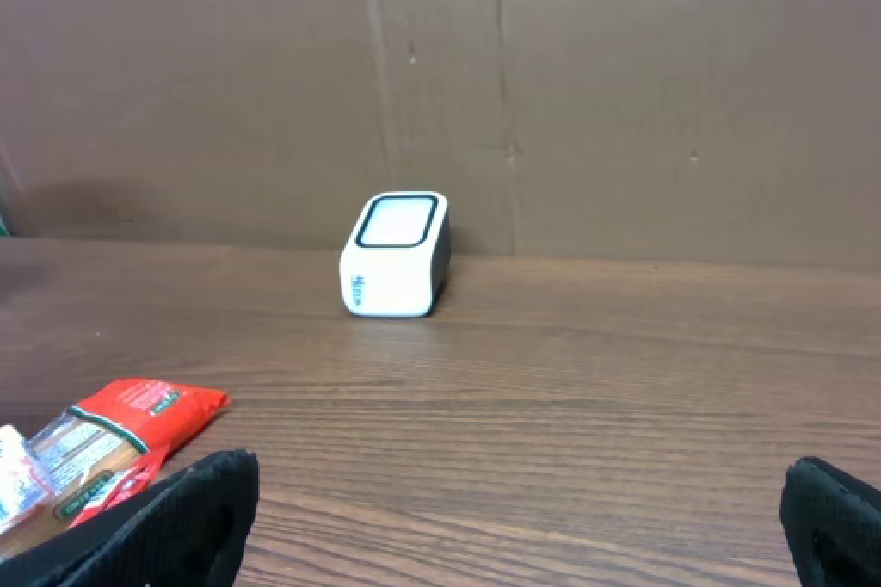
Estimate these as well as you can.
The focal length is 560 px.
### how far sideways is the package near (107,441) from the tool tip
Report lengths in cm. Reply in plain English.
Approximately 25.7 centimetres left.

### Suppose you drive the end effector forward by 8.7 centimetres. Would you still come up short of the package near (107,441)?
yep

